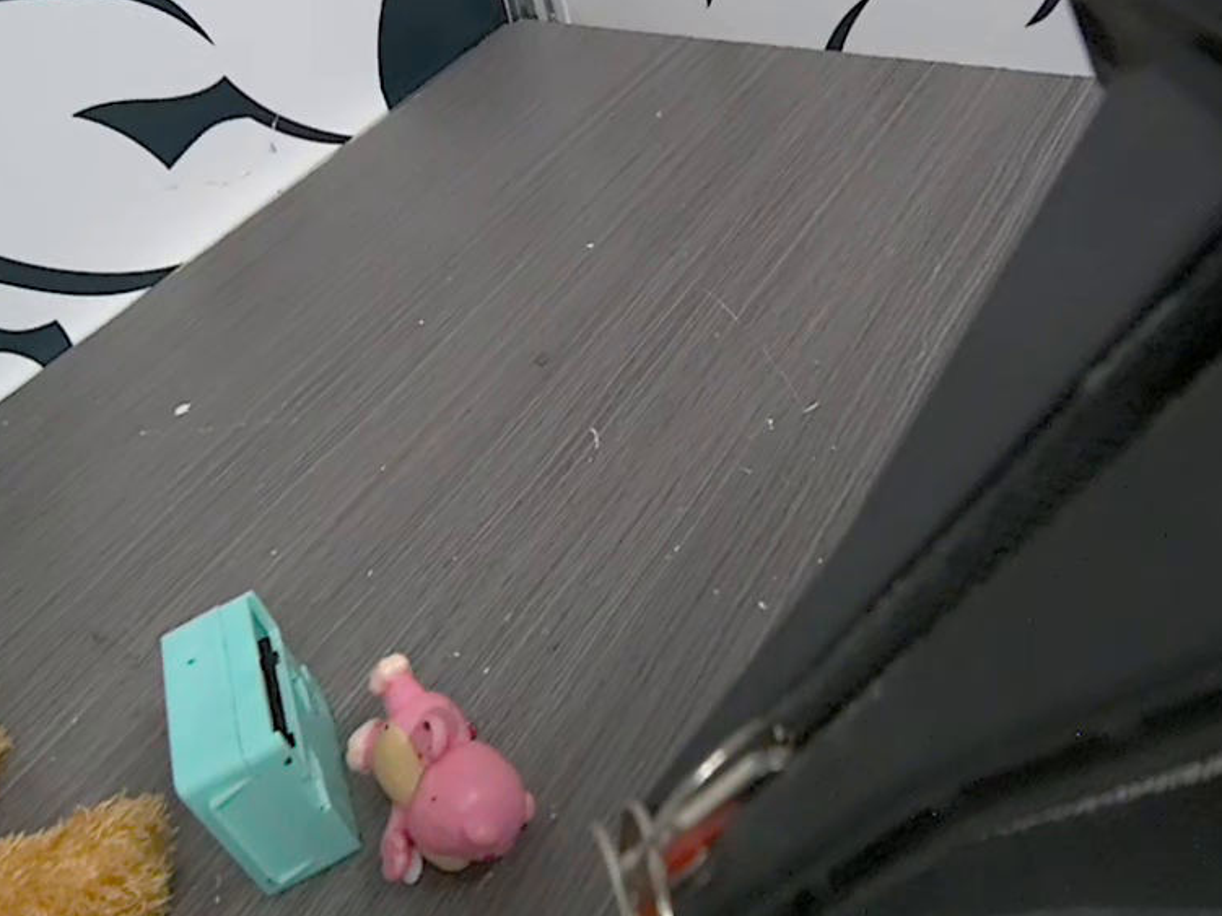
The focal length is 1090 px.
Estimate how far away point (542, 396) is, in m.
0.480
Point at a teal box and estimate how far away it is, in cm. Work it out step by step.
Pixel: (246, 716)
Edges: (189, 622), (315, 874)
Apparent size = √((315 − 189)² + (874 − 622)²) = 282 px
Actual size ≈ 8.0 cm
Depth = focal length × actual size / apparent size = 1090 × 8.0 / 282 = 30.9 cm
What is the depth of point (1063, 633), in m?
0.073
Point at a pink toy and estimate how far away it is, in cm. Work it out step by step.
Pixel: (462, 804)
Edges: (399, 654), (467, 865)
Apparent size = √((467 − 399)² + (865 − 654)²) = 222 px
Actual size ≈ 6.5 cm
Depth = focal length × actual size / apparent size = 1090 × 6.5 / 222 = 31.9 cm
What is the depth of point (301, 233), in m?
0.631
